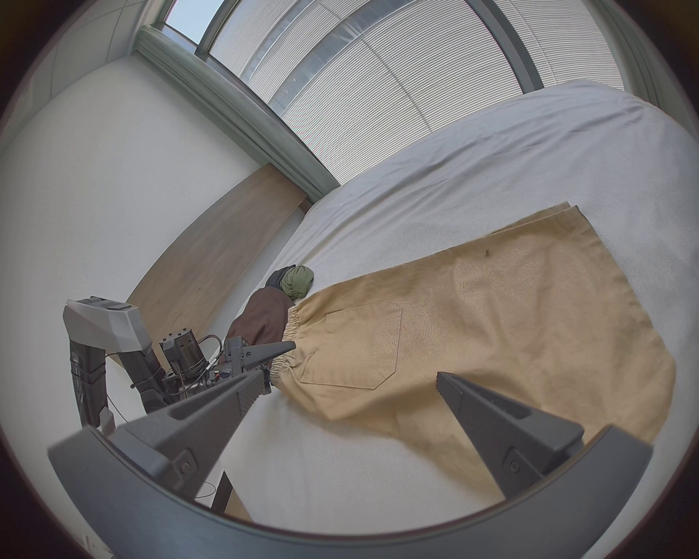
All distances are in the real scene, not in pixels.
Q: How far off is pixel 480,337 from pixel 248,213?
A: Roughly 122.9 centimeters.
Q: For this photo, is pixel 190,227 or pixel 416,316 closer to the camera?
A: Pixel 416,316.
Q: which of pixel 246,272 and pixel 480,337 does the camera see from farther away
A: Pixel 246,272.
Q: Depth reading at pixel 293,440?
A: Roughly 22.5 centimeters.
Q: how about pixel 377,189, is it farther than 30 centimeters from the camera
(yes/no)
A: Yes.
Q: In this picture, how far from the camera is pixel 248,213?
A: Roughly 102.6 centimeters.
